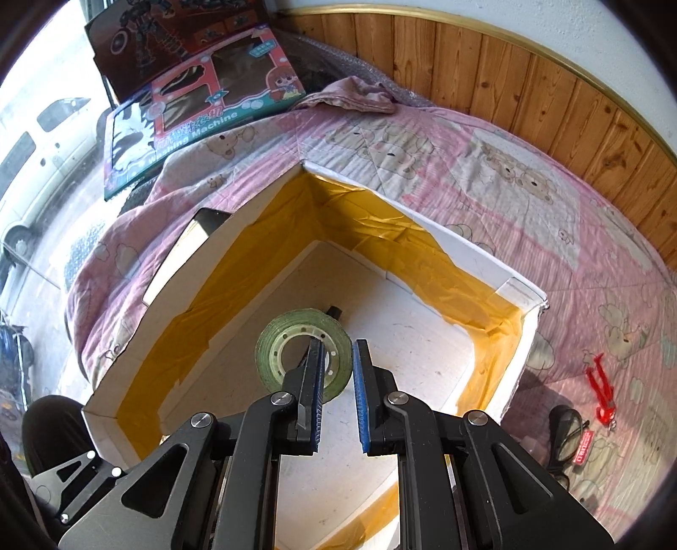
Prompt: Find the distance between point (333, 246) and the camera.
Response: In camera coordinates, point (333, 246) has a depth of 0.302 meters.

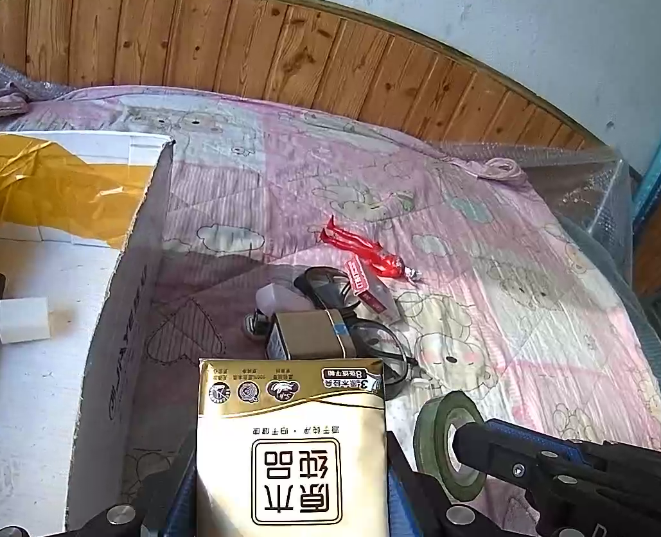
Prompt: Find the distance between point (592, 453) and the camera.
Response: In camera coordinates, point (592, 453) has a depth of 0.125 meters.

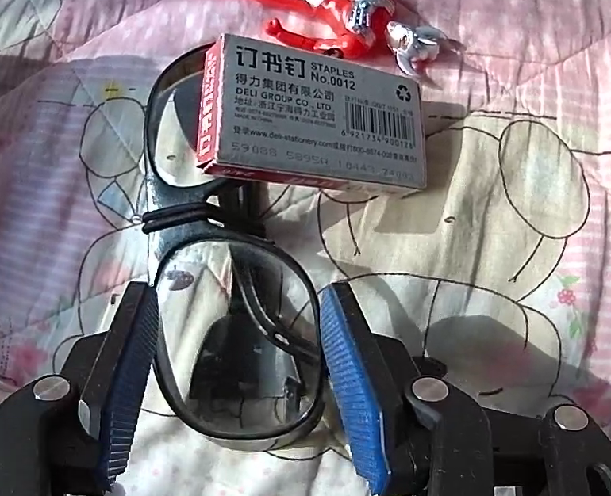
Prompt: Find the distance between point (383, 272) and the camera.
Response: In camera coordinates, point (383, 272) has a depth of 0.156 meters.

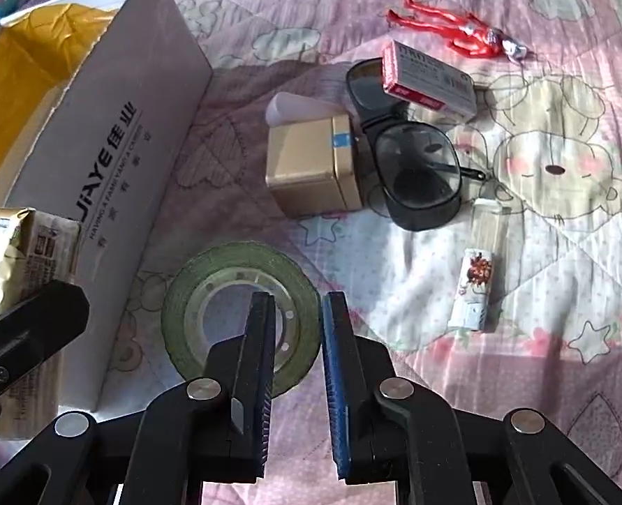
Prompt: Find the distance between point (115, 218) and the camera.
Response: In camera coordinates, point (115, 218) has a depth of 0.267 meters.

